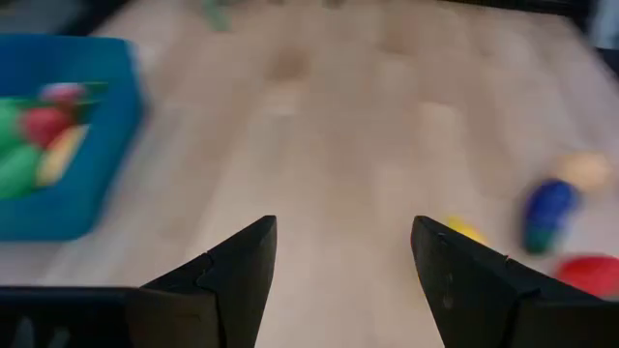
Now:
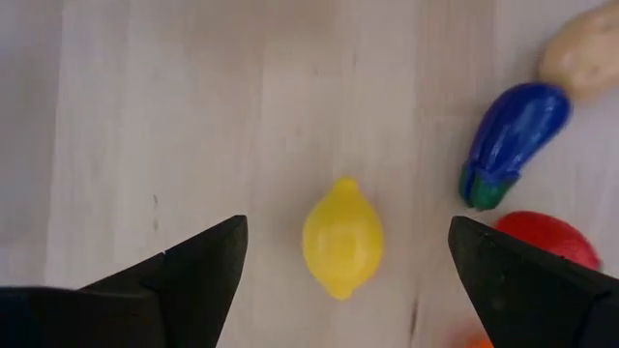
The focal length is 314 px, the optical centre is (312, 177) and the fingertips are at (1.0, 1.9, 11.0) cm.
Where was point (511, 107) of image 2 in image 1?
[545, 191]
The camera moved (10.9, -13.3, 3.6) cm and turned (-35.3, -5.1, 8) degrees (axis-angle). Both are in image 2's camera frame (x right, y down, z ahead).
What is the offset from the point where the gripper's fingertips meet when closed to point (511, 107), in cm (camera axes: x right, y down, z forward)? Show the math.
In image 1: (545, 191)
Lens distortion: small
With the camera's turn undone = (545, 191) rotated by (35.3, 5.1, -8) degrees = (641, -85)
Disparity in y = -85 − 107 = -192 px
Pixels from centre = -85 − 177 = -262 px
Depth = (focal length × move down − pixels from centre × move ahead) ÷ disparity = (314 × (-13.3) − (-262) × 3.6) ÷ (-192) = (-4176.2 − (-943.2)) ÷ (-192) = -3233 ÷ (-192) = 16.8 cm
Right of the camera = (x − centre x) × depth ÷ focal length = (511 − 312) × 16.8 ÷ 314 = 10.6 cm
Down from the camera = (y − centre y) × depth ÷ focal length = (107 − 177) × 16.8 ÷ 314 = -3.7 cm
From the fingertips = (right, down, depth) − fingertips = (10.6, -3.7, 16.8) − (1.0, 1.9, 11.0) = (9.6, -5.6, 5.8) cm
Between the fingers? no
